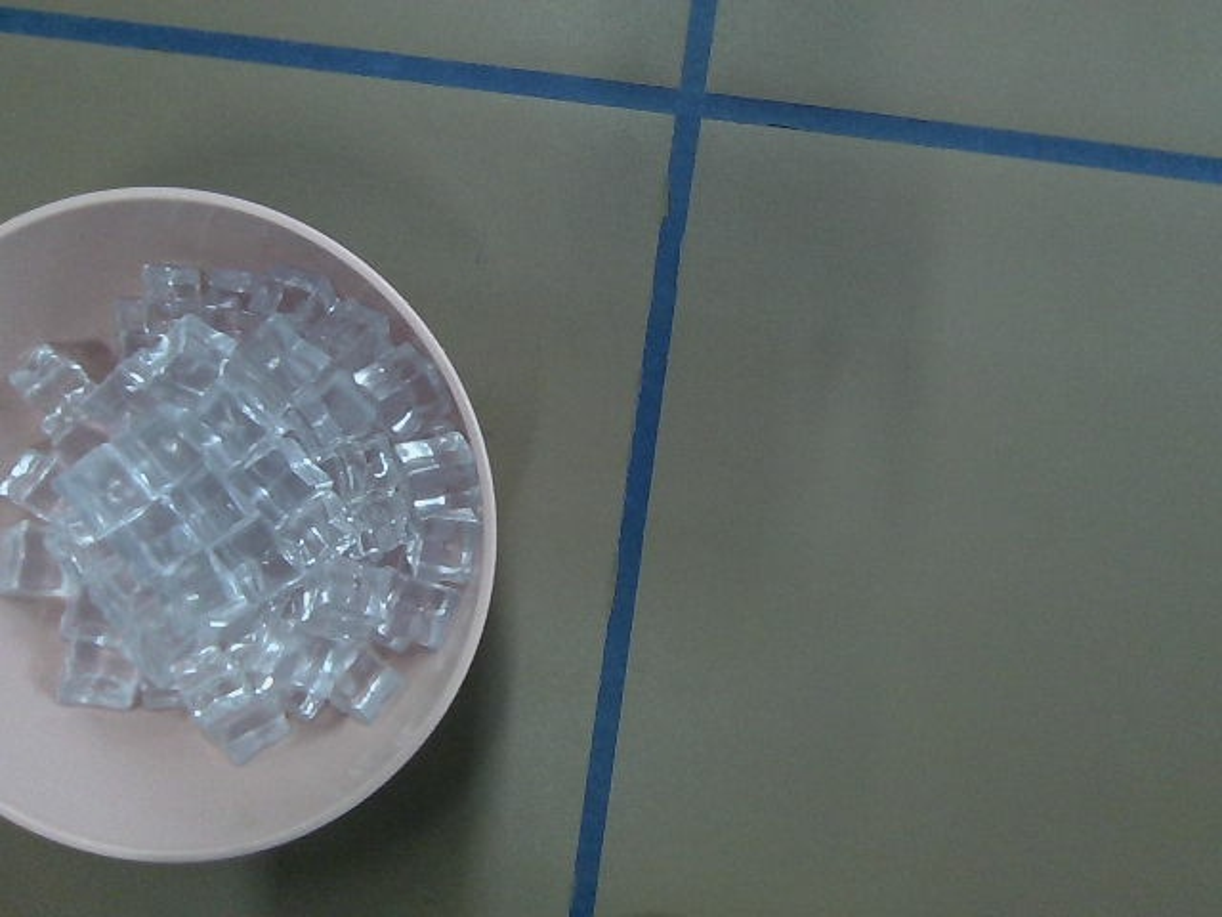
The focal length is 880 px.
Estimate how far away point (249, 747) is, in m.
0.32
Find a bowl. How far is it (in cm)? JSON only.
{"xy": [128, 784], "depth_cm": 29.9}
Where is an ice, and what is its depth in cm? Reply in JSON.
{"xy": [31, 574], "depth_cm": 31.5}
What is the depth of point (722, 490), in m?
0.36
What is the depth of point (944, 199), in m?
0.35
